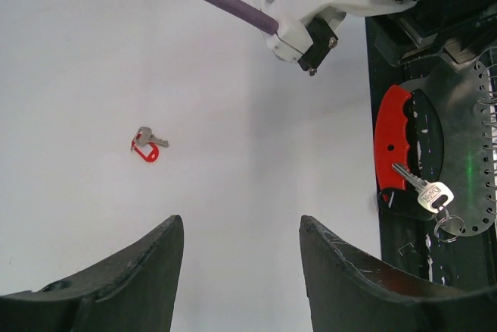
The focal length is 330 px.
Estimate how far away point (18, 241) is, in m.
0.49
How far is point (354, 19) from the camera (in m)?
0.33
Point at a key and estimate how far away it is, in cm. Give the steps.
Pixel: (435, 197)
Edges: (402, 164), (445, 206)
Size in pixels = sqrt((445 - 402)^2 + (206 - 164)^2) = 60 px
Real size: about 4.8 cm
Distance = focal length * real size / size in pixels = 330 * 4.8 / 60 = 26.4 cm
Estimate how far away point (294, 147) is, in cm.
33.3
